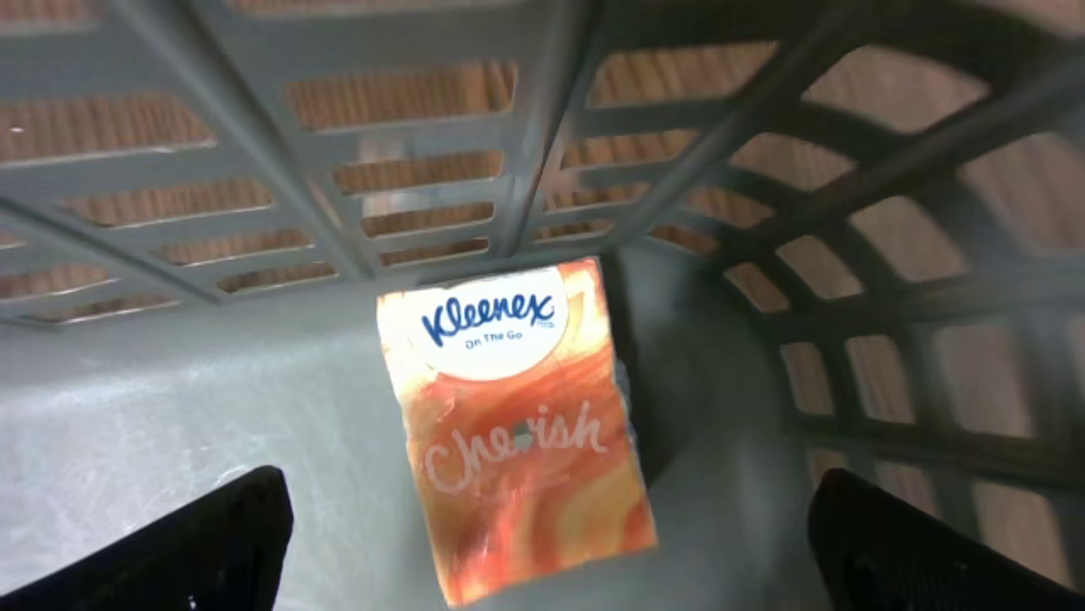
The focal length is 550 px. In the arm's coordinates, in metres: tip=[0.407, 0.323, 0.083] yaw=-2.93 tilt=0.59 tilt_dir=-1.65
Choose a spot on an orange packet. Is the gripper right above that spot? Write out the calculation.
Orange packet: pixel (495, 341)
Going straight down, the gripper lands at: (514, 466)
Error right in the picture: about -0.005 m
Error up in the picture: about 0.029 m
Picture right, in the arm's axes = (cos(yaw), sin(yaw)) = (cos(-2.93), sin(-2.93)) = (-0.978, -0.210)
Picture up, in the arm's axes = (-sin(yaw), cos(yaw)) = (0.210, -0.978)
Move = error right * picture right + error up * picture up = -0.005 * (-0.978, -0.210) + 0.029 * (0.210, -0.978) = (0.011, -0.027) m
Goal = tip + move = (0.407, 0.323) + (0.011, -0.027) = (0.418, 0.296) m
Length of the move = sqrt(0.011^2 + (-0.027)^2) = 0.029 m
Lined up (within 0.02 m)? 0.029 >= 0.02, so no
